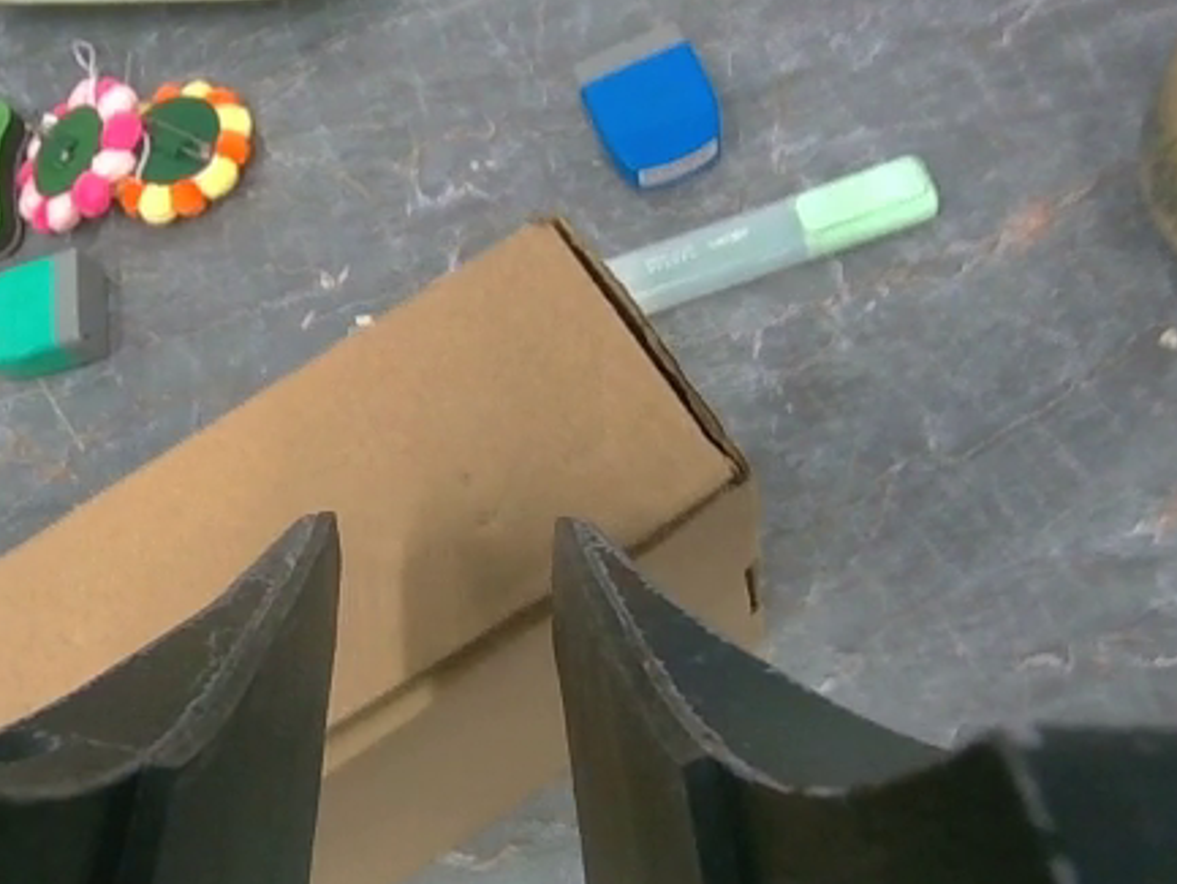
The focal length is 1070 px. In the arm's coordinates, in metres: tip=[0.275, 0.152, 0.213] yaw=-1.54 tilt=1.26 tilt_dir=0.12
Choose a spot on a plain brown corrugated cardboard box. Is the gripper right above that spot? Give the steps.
Plain brown corrugated cardboard box: pixel (512, 398)
Going straight down, the gripper lands at: (492, 581)
Offset right in the image ≈ 0.005 m
Offset up in the image ≈ 0.031 m
Image right, in the arm's axes = (cos(yaw), sin(yaw)) = (cos(-1.54), sin(-1.54)) = (0.031, -1.000)
Image up, in the arm's axes = (-sin(yaw), cos(yaw)) = (1.000, 0.031)
Move = offset right × image right + offset up × image up = 0.005 × (0.031, -1.000) + 0.031 × (1.000, 0.031) = (0.031, -0.004) m
New position = tip + move = (0.275, 0.152) + (0.031, -0.004) = (0.306, 0.148) m
Distance to move = √(0.031² + (-0.004)²) = 0.031 m
Lined up (within 0.02 m)? 0.031 ≥ 0.02, so no
